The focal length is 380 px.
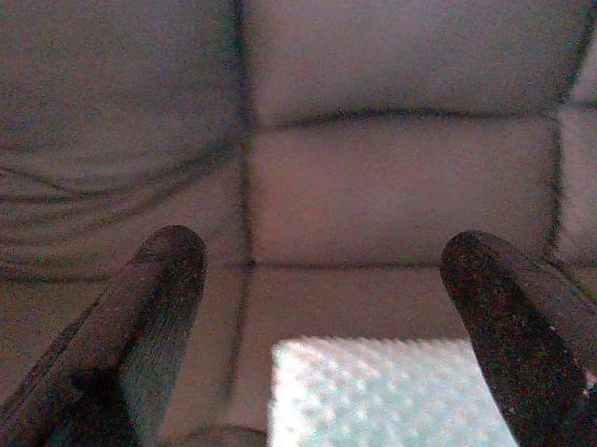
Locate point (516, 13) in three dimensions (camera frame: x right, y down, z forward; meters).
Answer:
(0.291, -0.297, 0.519)

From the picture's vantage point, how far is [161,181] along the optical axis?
22.27 inches

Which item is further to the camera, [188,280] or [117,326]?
[188,280]

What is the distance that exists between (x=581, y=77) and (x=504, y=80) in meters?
0.130

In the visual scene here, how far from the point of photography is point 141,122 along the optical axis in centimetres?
52.1

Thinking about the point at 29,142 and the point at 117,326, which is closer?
the point at 117,326

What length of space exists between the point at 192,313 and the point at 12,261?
61.7cm

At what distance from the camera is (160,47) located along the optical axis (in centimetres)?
49.0

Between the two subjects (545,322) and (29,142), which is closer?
(545,322)

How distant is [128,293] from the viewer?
0.068 m

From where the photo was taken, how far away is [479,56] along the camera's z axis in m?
0.543

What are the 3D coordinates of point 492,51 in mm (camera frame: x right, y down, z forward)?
(270, -254, 542)

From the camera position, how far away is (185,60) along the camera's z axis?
0.511m

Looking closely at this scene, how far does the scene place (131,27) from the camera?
18.44 inches

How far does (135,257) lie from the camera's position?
8.3 centimetres

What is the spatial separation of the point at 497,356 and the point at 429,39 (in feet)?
1.799

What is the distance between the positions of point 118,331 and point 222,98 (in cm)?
55.9

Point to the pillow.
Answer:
[391,390]
